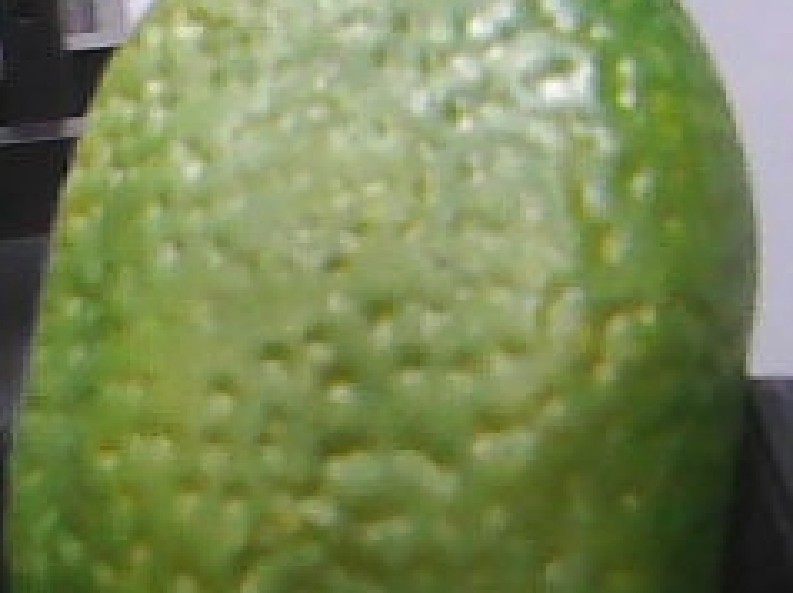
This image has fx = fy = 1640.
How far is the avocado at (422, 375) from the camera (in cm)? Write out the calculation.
Real span ≈ 4.7 cm
Endpoints: (33, 340), (740, 405)
Span in pixels = √((740 - 33)² + (405 - 340)²) = 710 px
Depth = focal length · real span / span in pixels = 1640 · 4.7 / 710 = 10.9 cm
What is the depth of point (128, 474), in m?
0.10
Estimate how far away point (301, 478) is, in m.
0.10
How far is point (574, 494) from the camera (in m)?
0.10
